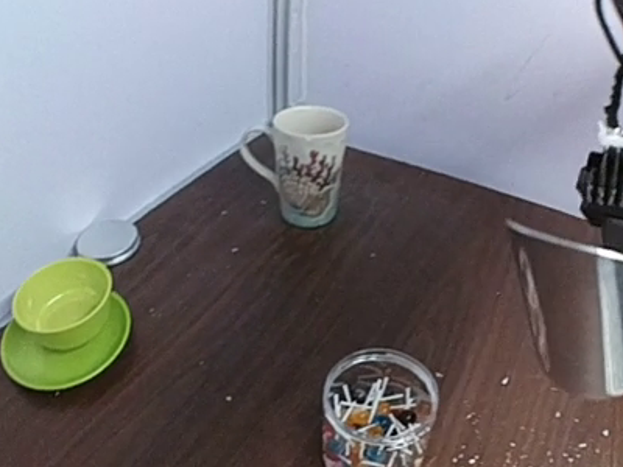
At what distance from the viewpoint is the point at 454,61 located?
783 millimetres

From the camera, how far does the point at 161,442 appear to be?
0.434 meters

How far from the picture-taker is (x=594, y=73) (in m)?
0.670

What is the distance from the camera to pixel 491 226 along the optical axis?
700 mm

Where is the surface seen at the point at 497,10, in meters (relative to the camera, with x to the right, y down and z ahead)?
(0.269, -0.339, 0.703)

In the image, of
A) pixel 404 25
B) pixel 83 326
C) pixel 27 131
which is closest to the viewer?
pixel 83 326

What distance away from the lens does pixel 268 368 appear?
0.505m

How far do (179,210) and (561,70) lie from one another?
23.37 inches

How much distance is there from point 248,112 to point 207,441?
2.054 ft

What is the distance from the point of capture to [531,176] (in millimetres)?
806

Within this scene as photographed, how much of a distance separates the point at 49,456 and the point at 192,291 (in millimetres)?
249

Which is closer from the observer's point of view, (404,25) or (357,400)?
(357,400)

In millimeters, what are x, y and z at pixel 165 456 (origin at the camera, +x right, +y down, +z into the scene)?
(-132, 193, 423)

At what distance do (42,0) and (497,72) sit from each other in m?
0.640

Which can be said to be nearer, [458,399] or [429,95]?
[458,399]

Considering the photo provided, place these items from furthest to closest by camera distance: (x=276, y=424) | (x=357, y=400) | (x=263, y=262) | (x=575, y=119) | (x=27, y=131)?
(x=575, y=119), (x=263, y=262), (x=27, y=131), (x=276, y=424), (x=357, y=400)

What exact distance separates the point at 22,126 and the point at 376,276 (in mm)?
449

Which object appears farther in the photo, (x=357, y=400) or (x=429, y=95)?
(x=429, y=95)

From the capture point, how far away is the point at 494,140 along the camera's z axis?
815 millimetres

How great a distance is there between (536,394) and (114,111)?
0.605m

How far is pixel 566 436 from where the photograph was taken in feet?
1.399

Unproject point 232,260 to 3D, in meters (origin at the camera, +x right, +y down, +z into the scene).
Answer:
(-0.097, 0.033, 0.640)

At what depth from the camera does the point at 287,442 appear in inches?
17.20
